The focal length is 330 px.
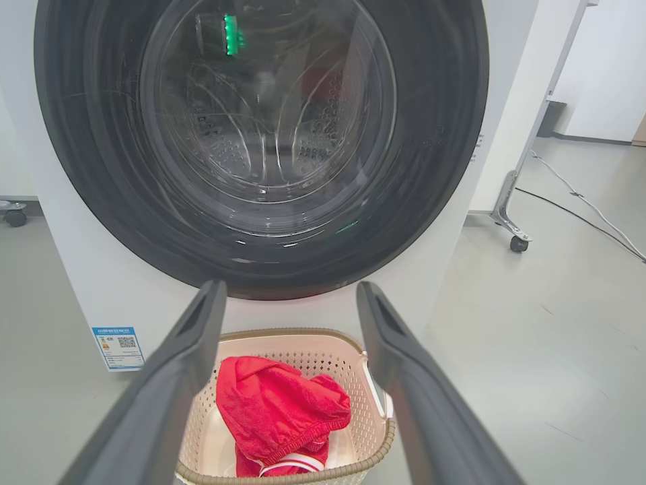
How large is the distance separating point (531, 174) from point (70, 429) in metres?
2.396

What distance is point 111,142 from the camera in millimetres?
362

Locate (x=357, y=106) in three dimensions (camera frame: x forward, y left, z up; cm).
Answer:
(42.2, -4.4, 16.9)

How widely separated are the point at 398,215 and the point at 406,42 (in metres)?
0.197

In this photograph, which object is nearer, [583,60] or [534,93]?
[534,93]

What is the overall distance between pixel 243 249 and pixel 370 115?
0.785 feet

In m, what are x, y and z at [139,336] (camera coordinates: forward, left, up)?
(0.521, 0.306, -0.158)

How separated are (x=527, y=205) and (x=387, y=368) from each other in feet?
5.900

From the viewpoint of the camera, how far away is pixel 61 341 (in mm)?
628

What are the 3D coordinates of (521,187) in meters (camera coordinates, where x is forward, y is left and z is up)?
(1.817, -1.050, 0.287)

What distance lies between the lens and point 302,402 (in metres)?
0.446

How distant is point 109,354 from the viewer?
533mm

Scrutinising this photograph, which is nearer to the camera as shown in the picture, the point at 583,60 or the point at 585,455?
the point at 585,455

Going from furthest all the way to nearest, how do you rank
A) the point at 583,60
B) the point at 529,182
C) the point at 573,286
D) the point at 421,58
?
1. the point at 583,60
2. the point at 529,182
3. the point at 573,286
4. the point at 421,58

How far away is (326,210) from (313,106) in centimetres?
13.8

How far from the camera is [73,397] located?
0.526 meters

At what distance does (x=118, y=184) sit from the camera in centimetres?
37.7

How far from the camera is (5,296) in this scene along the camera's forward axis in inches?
28.26

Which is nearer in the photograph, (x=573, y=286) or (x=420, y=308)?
(x=420, y=308)

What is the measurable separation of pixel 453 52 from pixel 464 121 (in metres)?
0.073

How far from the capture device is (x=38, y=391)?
0.526 m

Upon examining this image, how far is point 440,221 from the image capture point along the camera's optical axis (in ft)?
1.668

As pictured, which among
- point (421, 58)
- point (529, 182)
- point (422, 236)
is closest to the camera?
point (421, 58)
